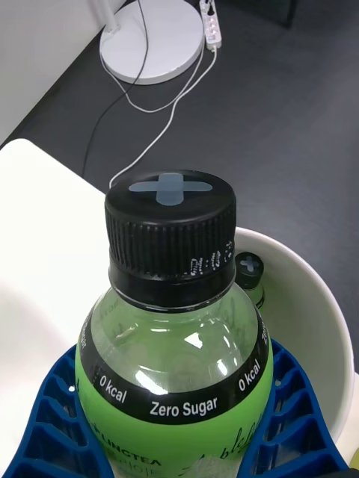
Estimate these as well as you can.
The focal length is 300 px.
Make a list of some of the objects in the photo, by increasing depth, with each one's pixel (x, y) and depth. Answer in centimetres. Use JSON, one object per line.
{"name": "white bowl", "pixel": [301, 312], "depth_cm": 28.5}
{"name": "white round lamp base", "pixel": [175, 28], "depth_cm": 155.4}
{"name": "white power strip", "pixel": [207, 7], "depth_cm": 157.5}

